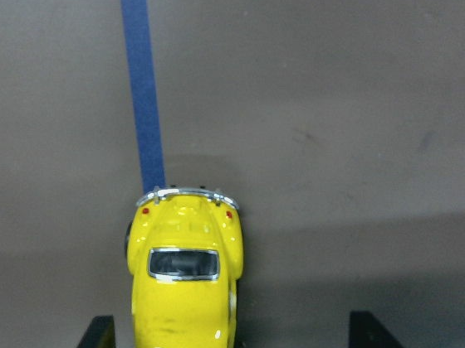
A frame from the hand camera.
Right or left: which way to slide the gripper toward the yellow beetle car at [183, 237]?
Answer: left
